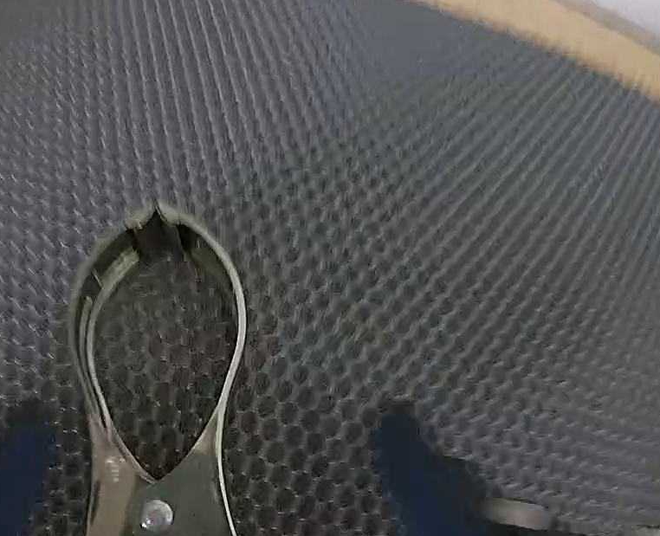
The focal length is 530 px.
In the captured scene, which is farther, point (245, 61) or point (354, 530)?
point (245, 61)

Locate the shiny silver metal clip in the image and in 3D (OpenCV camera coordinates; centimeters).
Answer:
(159, 442), at (-4.1, 4.4, 12.2)

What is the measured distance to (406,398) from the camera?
14.2 cm

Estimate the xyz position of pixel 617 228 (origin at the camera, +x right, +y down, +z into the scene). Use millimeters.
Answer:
(110, -14, 181)

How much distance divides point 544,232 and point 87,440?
155 millimetres

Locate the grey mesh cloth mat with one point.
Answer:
(389, 217)

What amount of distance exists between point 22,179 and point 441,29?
0.173 meters

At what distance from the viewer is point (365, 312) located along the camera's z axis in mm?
150

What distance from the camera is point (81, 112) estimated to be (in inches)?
6.34

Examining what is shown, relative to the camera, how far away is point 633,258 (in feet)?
0.582

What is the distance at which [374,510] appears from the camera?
12.8 centimetres

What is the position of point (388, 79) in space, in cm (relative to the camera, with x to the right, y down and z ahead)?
(2.4, -6.9, 18.8)

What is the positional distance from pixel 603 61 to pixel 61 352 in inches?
10.65

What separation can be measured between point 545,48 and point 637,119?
54mm

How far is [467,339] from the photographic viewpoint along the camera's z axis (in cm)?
15.3

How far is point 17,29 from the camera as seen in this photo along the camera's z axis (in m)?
0.174

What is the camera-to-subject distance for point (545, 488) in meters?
0.139

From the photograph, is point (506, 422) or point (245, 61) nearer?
point (506, 422)

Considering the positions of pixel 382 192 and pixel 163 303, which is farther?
pixel 382 192
